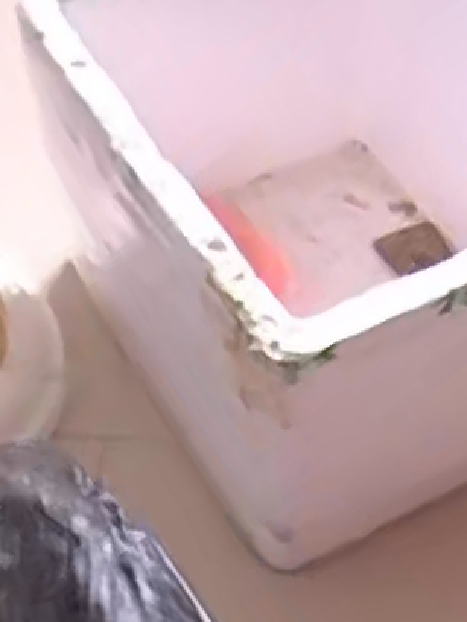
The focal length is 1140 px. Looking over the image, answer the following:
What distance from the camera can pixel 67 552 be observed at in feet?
1.079

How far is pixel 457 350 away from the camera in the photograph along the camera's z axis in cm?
68.1

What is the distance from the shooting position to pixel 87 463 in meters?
0.851

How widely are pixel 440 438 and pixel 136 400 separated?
0.243 meters

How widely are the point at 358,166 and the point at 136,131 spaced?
32.7cm

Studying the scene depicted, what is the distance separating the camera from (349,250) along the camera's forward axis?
87.4cm

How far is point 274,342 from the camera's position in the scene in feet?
1.804

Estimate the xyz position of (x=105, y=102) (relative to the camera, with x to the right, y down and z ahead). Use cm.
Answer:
(-7.2, -11.6, 66.0)

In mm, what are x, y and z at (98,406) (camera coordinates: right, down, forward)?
(-101, 72, 849)

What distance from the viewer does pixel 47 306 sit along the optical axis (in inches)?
33.01

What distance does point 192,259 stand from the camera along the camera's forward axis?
592 millimetres

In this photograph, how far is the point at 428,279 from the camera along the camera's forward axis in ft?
1.870

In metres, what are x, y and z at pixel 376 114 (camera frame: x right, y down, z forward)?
(0.111, -0.151, 0.909)

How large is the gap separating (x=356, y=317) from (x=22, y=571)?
0.265 meters

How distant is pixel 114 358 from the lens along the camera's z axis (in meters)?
0.845
